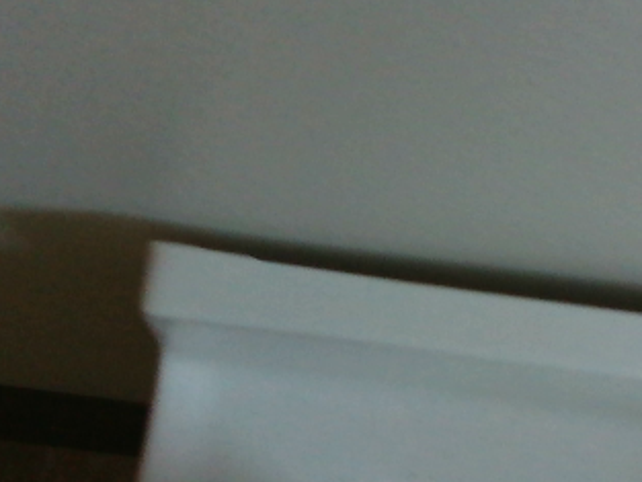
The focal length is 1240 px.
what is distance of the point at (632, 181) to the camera about 24.1 centimeters
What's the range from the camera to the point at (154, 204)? about 30.6 centimeters
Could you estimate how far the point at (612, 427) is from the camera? about 35.8 centimeters
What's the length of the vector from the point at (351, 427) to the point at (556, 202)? about 12.4 centimeters
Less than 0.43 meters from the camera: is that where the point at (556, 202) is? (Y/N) Y
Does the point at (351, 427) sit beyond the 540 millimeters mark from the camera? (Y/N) N
